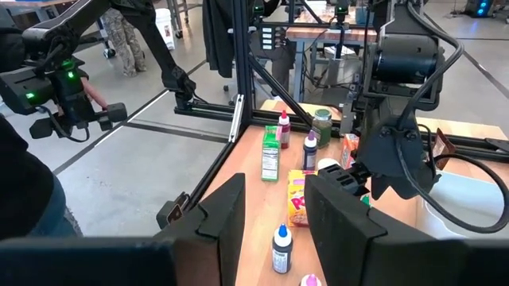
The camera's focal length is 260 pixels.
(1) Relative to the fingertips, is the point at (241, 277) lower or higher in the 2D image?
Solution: Lower.
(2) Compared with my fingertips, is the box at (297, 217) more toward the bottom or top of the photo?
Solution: Bottom.
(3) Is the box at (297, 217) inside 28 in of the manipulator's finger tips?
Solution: Yes.
